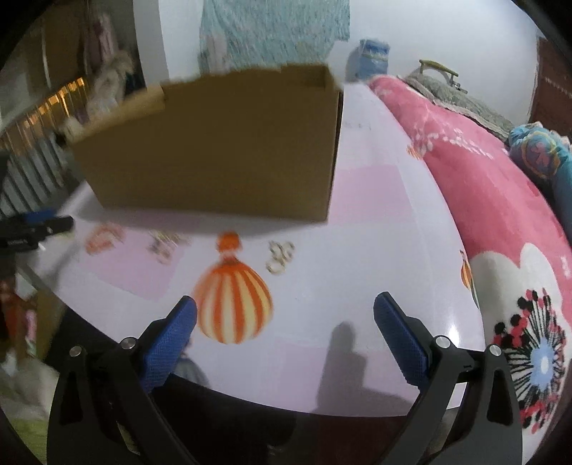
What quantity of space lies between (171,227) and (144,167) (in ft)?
0.211

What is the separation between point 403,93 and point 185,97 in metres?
0.515

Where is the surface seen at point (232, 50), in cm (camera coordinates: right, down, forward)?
(-46.5, -168.5, 142.2)

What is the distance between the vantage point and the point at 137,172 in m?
0.170

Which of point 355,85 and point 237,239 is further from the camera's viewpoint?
point 355,85

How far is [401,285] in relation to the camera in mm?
139

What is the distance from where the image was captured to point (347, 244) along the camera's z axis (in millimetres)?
170

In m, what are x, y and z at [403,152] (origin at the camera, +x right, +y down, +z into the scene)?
(0.162, -0.113, 0.250)

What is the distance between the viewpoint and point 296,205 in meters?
0.178

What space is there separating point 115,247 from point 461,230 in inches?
13.68

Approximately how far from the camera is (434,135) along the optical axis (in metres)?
0.264

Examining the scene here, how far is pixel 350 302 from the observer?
0.139 m

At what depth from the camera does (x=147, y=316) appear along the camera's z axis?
13.8 centimetres

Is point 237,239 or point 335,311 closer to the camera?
point 335,311

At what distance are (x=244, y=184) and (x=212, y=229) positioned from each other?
54mm

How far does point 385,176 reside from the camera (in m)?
0.218

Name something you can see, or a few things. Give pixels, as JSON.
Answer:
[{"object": "pink flowered blanket", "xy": [482, 179]}]

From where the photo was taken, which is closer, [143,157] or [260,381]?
[260,381]
